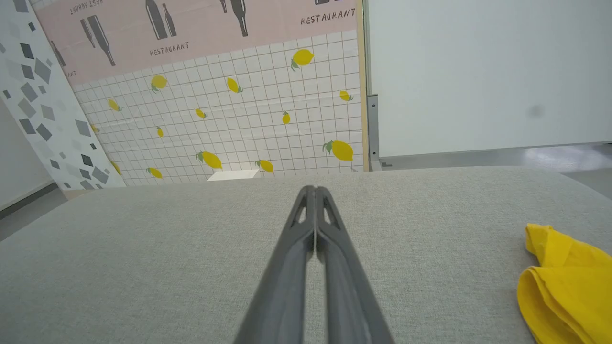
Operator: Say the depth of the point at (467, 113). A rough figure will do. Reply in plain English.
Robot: Somewhere near 98 cm.
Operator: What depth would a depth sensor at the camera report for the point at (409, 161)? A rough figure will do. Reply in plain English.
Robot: Its depth is about 113 cm.
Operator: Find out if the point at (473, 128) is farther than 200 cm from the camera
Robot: No
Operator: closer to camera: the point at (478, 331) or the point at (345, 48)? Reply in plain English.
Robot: the point at (478, 331)
